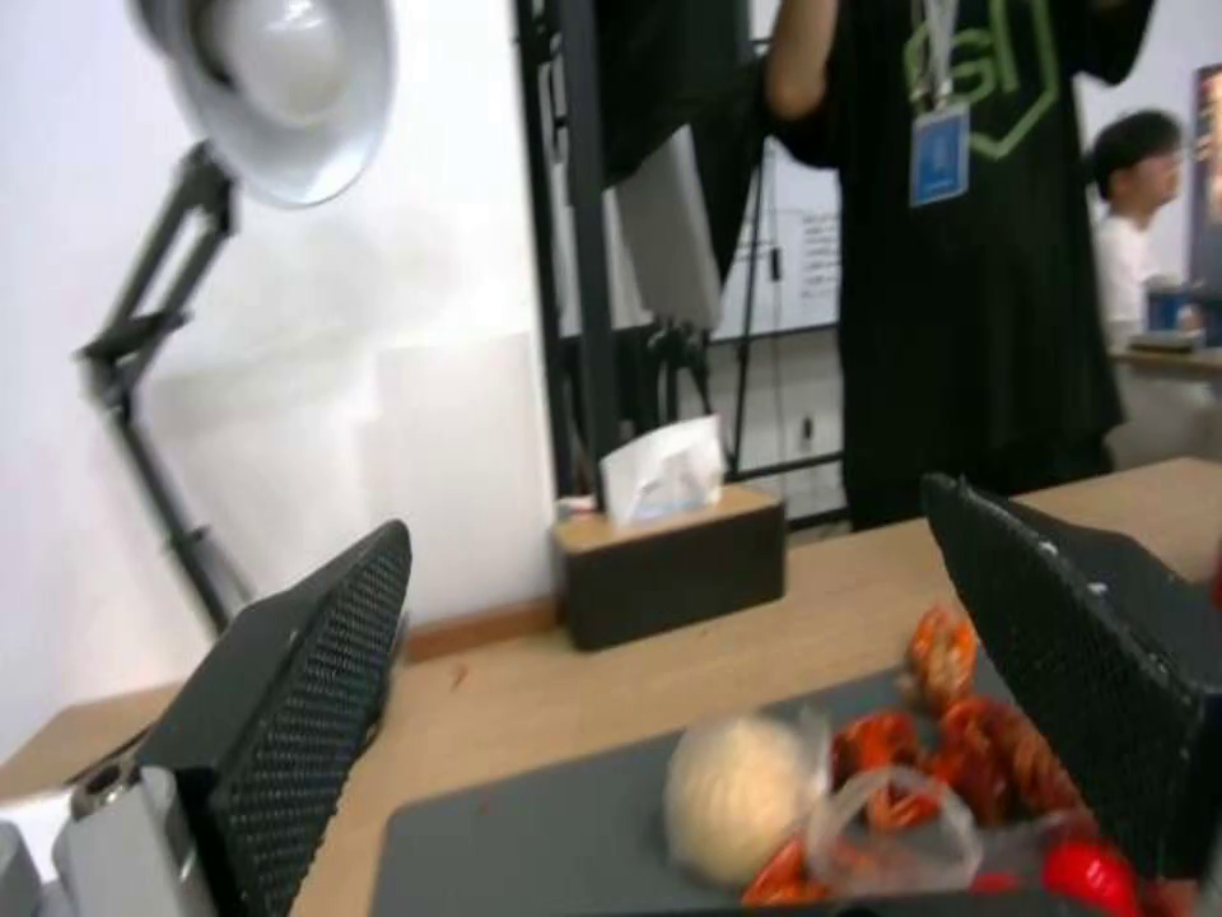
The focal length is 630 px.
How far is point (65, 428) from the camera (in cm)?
57.6
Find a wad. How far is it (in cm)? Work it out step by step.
Pixel: (738, 796)
Endpoints: (664, 805), (830, 793)
Span in pixels = sqrt((830 - 664)**2 + (805 - 793)**2) = 166 px
Actual span ~ 9.3 cm
Distance = focal length * actual span / span in pixels = 630 * 9.3 / 166 = 35.3 cm
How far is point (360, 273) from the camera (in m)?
0.611
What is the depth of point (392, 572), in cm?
11.4
